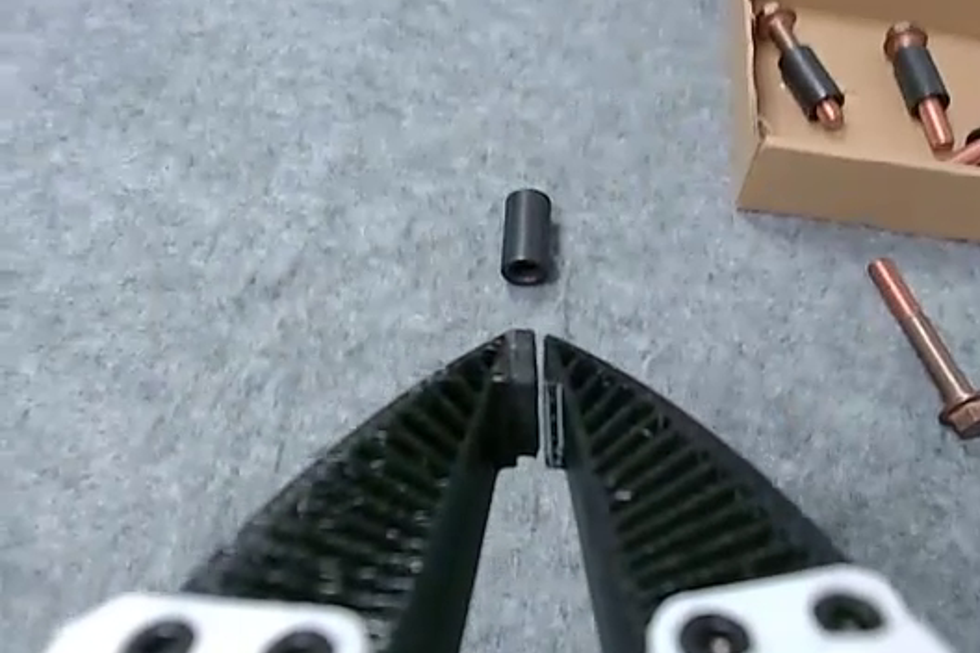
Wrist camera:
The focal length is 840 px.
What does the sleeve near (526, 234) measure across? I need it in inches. 0.8 inches
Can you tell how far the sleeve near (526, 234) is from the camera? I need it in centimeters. 31.4 centimeters
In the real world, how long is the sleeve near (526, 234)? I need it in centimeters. 3.7 centimeters
